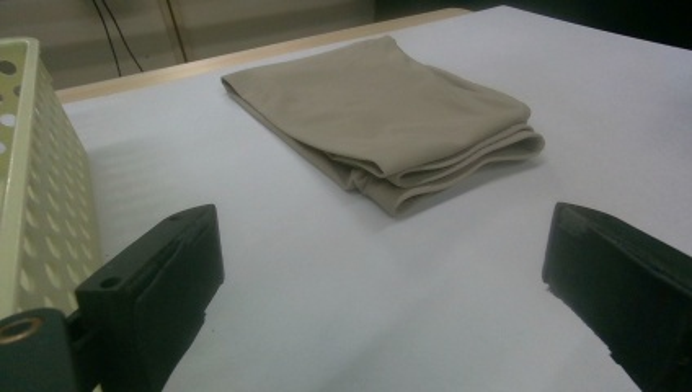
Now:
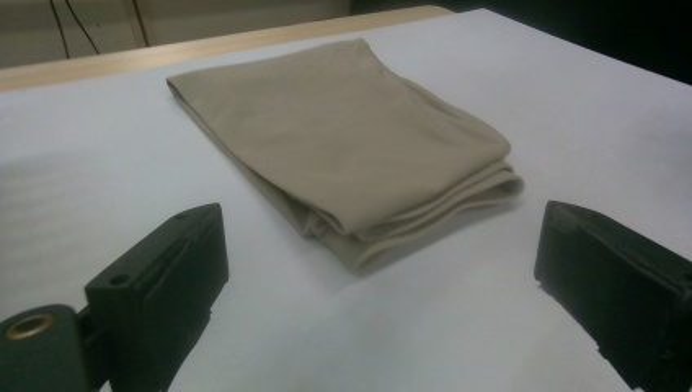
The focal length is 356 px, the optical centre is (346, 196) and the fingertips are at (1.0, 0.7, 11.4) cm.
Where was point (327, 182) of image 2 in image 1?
[365, 143]
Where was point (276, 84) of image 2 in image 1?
[315, 75]
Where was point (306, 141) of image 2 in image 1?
[343, 117]
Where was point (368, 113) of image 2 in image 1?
[397, 94]
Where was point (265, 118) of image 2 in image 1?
[307, 102]
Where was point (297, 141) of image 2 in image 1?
[336, 117]
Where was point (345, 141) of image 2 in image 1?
[378, 115]
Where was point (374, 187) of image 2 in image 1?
[406, 142]
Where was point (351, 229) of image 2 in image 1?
[389, 172]
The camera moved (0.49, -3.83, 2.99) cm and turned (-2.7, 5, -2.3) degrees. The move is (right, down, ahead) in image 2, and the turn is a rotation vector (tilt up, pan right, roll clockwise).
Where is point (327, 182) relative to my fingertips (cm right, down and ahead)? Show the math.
Same point in image 1: (365, 143)
Lens distortion: small
Without the rotation = (365, 143) rotated by (2.7, -5, 2.3) degrees = (336, 126)
Disparity in y = 126 - 182 = -56 px
Pixels from centre = 126 - 196 = -70 px
Depth = (focal length * move down - pixels from centre * move ahead) / disparity = (356 * (-3.83) - (-70) * 2.99) / (-56) = (-1363.48 - (-209.3)) / (-56) = -1154.18 / (-56) = 20.6 cm
Right of the camera = (x - centre x) * depth / focal length = (327 - 346) * 20.6 / 356 = -1.1 cm
Down from the camera = (y - centre y) * depth / focal length = (182 - 196) * 20.6 / 356 = -0.8 cm
Offset = (right, down, depth) - fingertips = (-1.1, -0.8, 20.6) - (1.0, 0.7, 11.4) = (-2.1, -1.5, 9.2) cm
If I closed now, would that point be between the fingertips? no
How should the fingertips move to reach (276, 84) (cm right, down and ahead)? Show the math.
Same point in image 1: (315, 75)
Lens distortion: small
Without the rotation = (315, 75) rotated by (2.7, -5, 2.3) degrees = (288, 53)
Disparity in y = 53 - 84 = -31 px
Pixels from centre = 53 - 196 = -143 px
Depth = (focal length * move down - pixels from centre * move ahead) / disparity = (356 * (-3.83) - (-143) * 2.99) / (-31) = (-1363.48 - (-427.57)) / (-31) = -935.91 / (-31) = 30.2 cm
Right of the camera = (x - centre x) * depth / focal length = (276 - 346) * 30.2 / 356 = -5.9 cm
Down from the camera = (y - centre y) * depth / focal length = (84 - 196) * 30.2 / 356 = -9.5 cm
Offset = (right, down, depth) - fingertips = (-5.9, -9.5, 30.2) - (1.0, 0.7, 11.4) = (-6.9, -10.2, 18.8) cm
If I closed now, would that point be between the fingertips? no
